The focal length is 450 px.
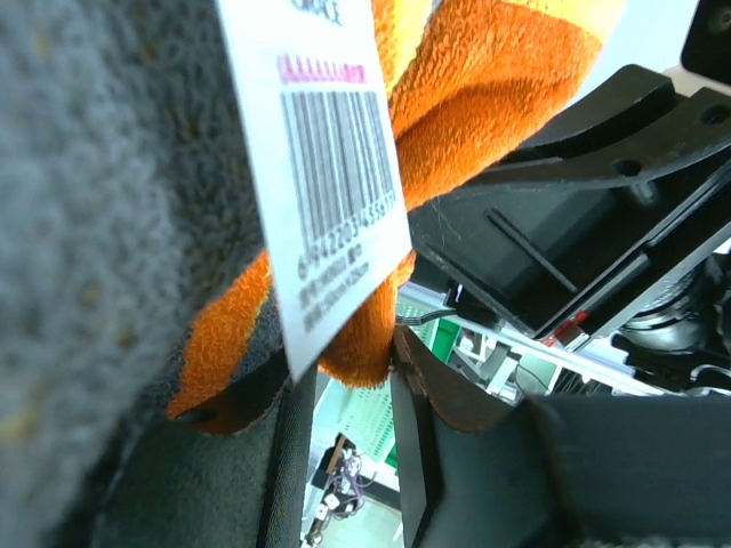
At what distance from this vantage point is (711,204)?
0.154m

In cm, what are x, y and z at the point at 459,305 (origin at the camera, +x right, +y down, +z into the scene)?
(8.6, 2.7, 41.4)

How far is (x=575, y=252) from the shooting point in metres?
0.165

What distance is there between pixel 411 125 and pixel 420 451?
0.267ft

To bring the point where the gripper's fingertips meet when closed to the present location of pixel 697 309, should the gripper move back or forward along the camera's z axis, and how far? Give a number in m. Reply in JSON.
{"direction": "forward", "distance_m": 0.071}

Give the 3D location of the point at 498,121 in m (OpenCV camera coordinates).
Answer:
(0.035, -0.041, 0.118)

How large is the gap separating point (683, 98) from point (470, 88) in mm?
100

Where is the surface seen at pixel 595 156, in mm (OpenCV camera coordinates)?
(77, -40, 149)

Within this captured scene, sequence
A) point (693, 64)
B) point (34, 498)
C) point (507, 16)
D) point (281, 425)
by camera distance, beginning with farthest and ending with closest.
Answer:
point (693, 64), point (507, 16), point (281, 425), point (34, 498)

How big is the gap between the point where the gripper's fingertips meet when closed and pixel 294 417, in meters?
0.060

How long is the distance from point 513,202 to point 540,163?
0.61 inches

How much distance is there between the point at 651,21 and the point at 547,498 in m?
0.668

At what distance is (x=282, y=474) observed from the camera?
77 mm

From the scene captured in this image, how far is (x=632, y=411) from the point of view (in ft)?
0.111

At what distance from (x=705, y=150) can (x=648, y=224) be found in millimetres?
28

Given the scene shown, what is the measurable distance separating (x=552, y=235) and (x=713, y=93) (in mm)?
68

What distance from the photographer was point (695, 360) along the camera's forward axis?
25.0cm

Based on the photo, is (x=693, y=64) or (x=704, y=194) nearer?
(x=704, y=194)

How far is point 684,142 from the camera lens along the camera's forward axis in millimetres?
142

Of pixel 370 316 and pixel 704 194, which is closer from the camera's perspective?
pixel 370 316

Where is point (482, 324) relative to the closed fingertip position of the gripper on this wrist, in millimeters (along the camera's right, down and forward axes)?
(109, 26, 260)

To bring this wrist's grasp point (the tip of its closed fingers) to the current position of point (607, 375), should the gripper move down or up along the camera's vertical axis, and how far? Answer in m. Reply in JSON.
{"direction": "down", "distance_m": 0.121}

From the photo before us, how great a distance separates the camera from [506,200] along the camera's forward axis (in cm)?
14.8

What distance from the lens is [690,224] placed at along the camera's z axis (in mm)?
157

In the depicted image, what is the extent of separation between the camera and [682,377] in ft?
0.841

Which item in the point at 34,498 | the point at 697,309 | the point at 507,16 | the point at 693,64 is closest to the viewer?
the point at 34,498
